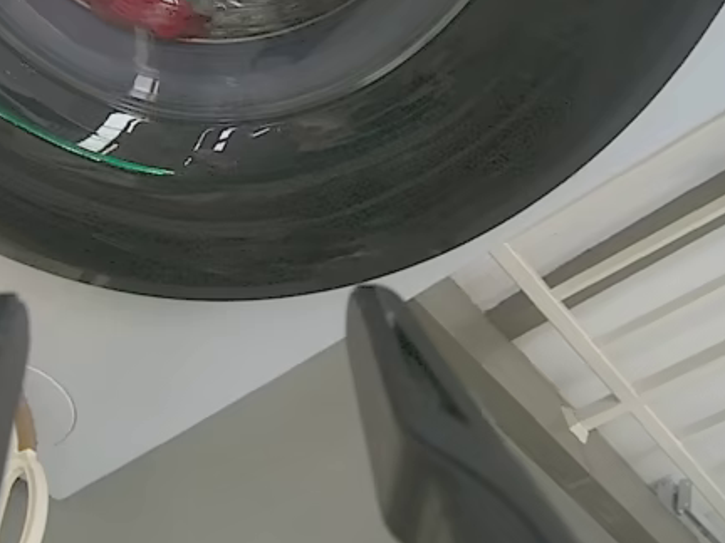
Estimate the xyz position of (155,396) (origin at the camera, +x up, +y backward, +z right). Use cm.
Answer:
(-8.2, -52.2, -13.3)

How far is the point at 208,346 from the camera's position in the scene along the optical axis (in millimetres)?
501

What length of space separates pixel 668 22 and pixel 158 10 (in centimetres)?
25.1

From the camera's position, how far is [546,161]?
1.392 feet

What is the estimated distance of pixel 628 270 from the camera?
63.08 inches

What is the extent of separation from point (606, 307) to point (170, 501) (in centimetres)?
107.9

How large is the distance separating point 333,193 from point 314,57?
73 millimetres

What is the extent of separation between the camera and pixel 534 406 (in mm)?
1682

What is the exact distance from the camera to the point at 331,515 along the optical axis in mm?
1079

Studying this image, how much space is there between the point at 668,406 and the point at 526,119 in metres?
1.53

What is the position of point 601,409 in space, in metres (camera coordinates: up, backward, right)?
(-0.275, -1.752, 0.465)

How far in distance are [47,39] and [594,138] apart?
27.9 centimetres

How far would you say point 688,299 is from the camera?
64.72 inches

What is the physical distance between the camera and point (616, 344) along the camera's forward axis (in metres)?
1.70

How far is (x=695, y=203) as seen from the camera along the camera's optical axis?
1588mm

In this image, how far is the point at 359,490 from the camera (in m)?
1.18

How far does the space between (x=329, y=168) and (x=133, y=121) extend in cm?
11.0

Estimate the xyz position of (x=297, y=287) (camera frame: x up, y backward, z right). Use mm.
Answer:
(-9, -442, -35)
